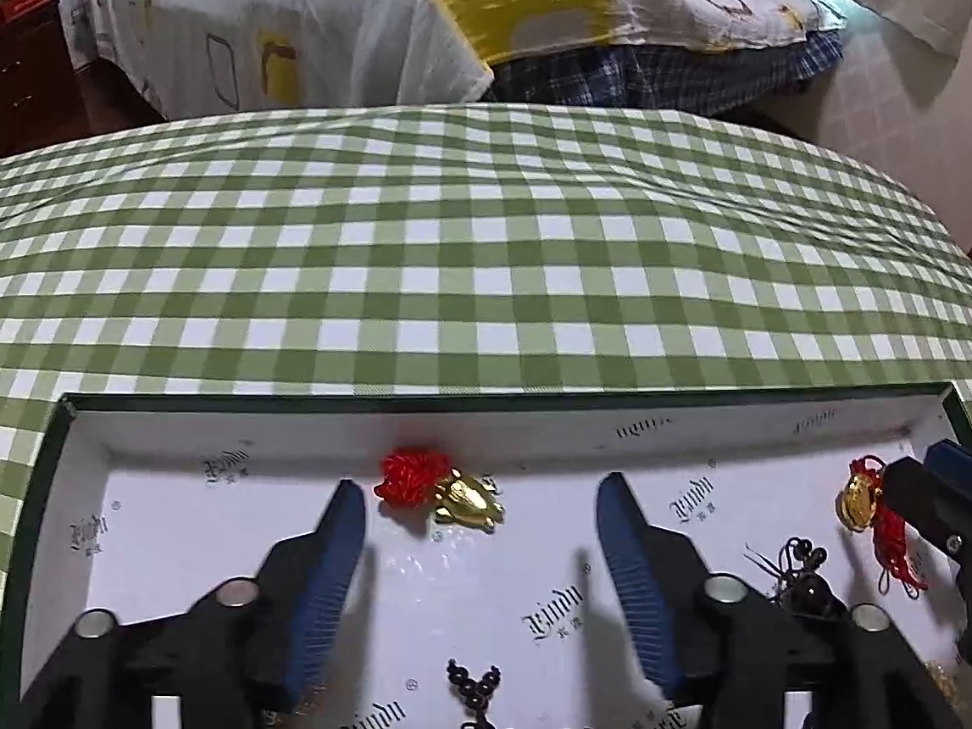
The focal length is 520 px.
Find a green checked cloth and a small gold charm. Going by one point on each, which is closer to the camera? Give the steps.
Green checked cloth: at (435, 250), depth ≈ 21.6 cm
Small gold charm: at (463, 498), depth ≈ 14.8 cm
Compare the depths: 14.8 < 21.6
Closer: small gold charm
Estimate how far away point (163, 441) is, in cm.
13.6
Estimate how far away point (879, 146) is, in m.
1.143
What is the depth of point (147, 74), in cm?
84.6
